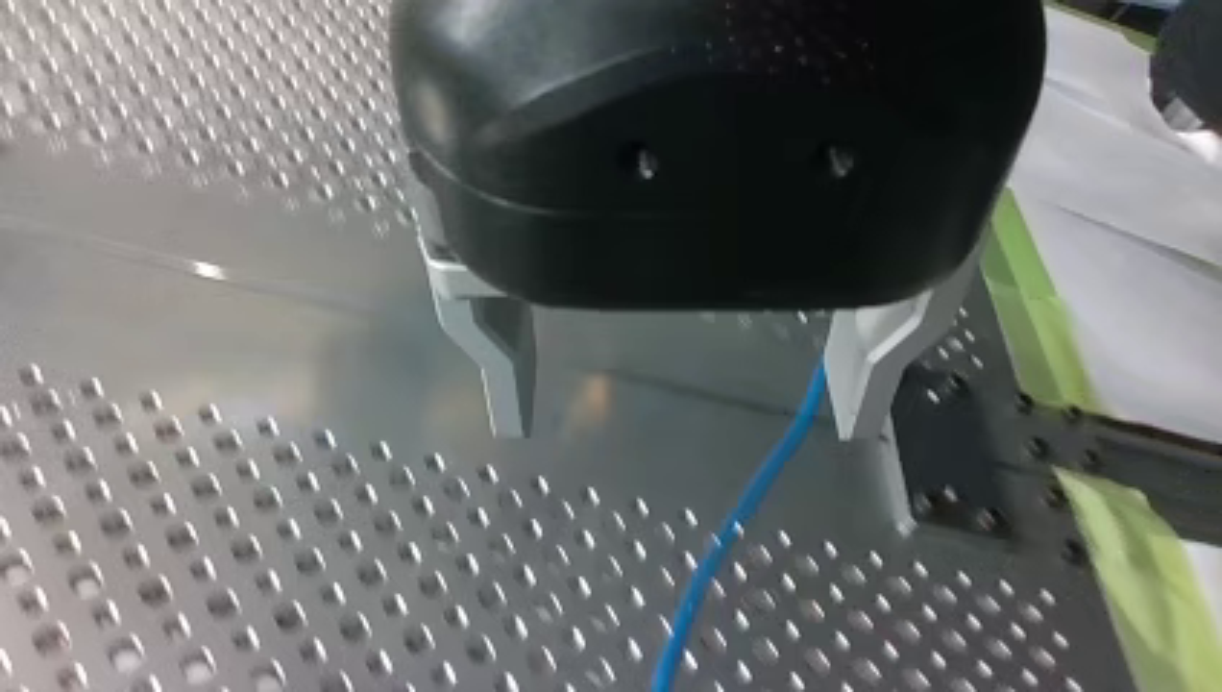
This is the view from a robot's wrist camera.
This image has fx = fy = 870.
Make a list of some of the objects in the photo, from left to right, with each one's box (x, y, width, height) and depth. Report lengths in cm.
1. black plastic part: [893, 366, 119, 173]; 40.4 cm
2. green tape: [983, 190, 121, 222]; 48.1 cm
3. white paper sheet: [1012, 12, 210, 429]; 63.2 cm
4. green tape: [1058, 470, 164, 222]; 38.0 cm

